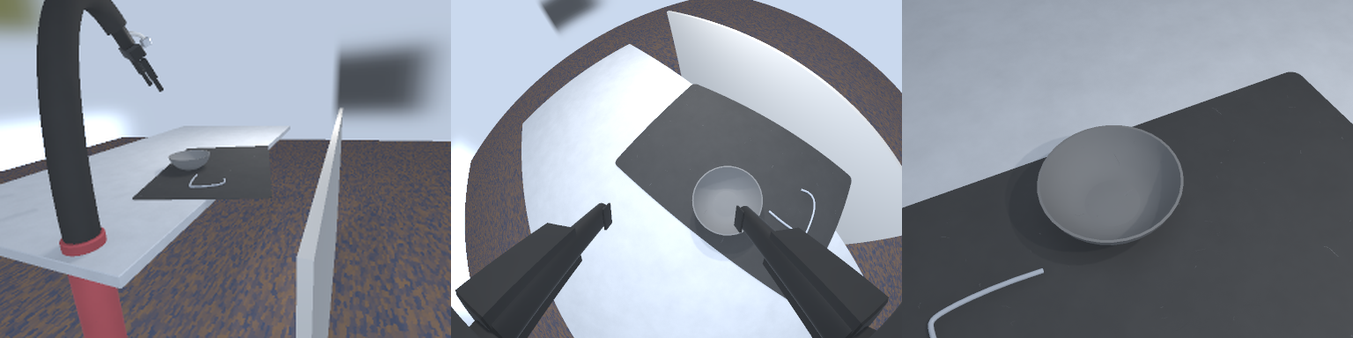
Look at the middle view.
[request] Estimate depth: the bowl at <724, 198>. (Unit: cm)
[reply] 43cm.
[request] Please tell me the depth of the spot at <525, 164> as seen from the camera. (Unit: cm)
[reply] 65cm.
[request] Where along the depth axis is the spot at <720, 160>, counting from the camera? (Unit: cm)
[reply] 48cm.
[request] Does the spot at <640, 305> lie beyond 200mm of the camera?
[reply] Yes.
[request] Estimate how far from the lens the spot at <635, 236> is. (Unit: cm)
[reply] 44cm.
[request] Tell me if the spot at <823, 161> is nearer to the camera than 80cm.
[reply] Yes.
